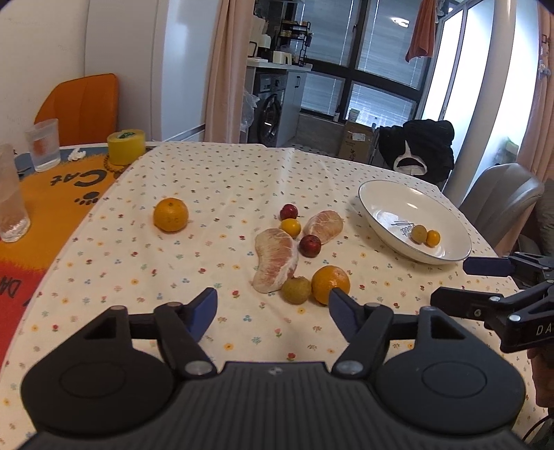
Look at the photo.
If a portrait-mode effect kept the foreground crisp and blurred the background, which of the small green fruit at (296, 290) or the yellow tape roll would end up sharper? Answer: The small green fruit.
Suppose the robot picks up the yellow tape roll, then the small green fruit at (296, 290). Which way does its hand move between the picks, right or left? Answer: Right.
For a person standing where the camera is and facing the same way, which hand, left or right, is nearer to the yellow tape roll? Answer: Left.
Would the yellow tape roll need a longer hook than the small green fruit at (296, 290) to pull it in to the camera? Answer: Yes.
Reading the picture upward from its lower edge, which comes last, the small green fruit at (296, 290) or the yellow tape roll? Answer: The yellow tape roll.
